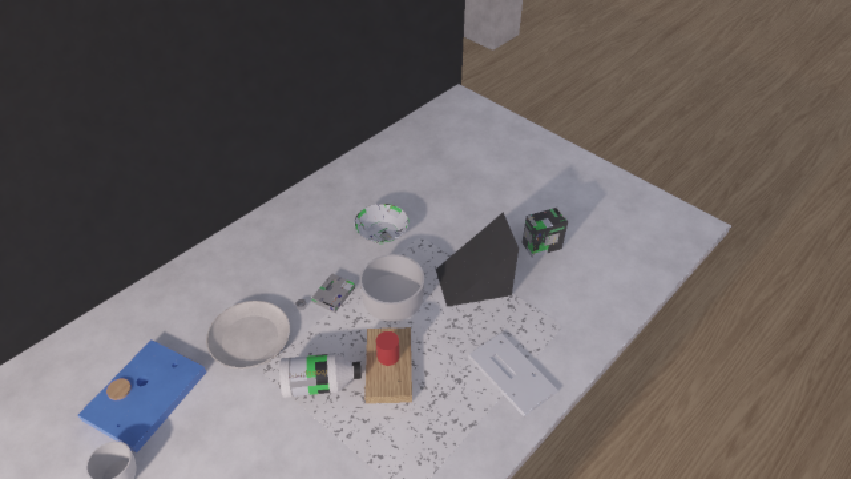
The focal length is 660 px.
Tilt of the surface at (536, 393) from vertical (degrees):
89
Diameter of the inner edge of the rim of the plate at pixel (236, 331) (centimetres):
14.7
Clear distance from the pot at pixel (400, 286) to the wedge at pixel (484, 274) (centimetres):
3.8
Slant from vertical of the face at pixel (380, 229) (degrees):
89
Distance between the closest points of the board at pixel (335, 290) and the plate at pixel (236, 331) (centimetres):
6.0
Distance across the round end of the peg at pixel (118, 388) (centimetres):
3.8
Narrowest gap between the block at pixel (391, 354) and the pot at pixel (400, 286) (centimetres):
2.9
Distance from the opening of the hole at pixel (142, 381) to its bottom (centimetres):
1.6
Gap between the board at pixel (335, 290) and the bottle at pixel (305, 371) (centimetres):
12.2
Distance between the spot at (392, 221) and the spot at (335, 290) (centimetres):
22.3
